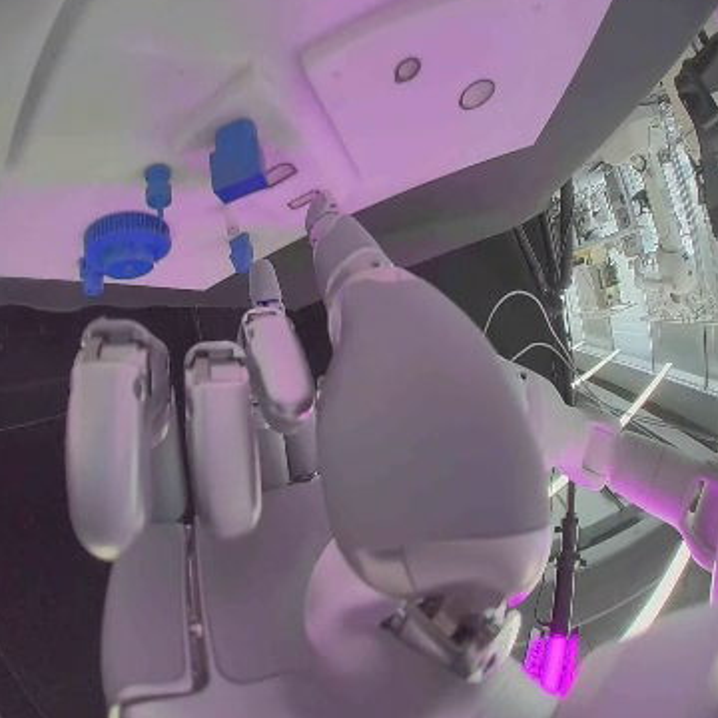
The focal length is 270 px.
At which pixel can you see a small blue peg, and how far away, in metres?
(160,182), 0.098 metres

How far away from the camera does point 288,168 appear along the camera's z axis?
0.437 ft

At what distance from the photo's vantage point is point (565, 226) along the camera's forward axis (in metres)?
0.49

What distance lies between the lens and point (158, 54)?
0.05m

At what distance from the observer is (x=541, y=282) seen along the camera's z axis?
58.7 cm

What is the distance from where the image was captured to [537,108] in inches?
5.16

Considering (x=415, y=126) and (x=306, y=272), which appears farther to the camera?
(x=306, y=272)

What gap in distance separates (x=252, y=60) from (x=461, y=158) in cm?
17.2

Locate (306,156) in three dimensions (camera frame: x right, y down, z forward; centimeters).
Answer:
(-2.9, -9.0, 13.0)

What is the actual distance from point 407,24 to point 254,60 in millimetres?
60

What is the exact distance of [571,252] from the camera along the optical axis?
1.661 ft

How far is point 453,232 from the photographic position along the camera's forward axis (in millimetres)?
421

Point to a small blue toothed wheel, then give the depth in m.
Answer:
(118, 242), 0.115 m

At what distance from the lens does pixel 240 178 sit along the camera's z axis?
88 mm

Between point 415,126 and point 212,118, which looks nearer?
point 212,118

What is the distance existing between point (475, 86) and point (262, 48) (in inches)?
4.22

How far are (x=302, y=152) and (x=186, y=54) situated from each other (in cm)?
7.7

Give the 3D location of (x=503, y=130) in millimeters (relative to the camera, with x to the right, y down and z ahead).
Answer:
(110, -129, 152)

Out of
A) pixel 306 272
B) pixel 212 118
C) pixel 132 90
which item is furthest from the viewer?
pixel 306 272
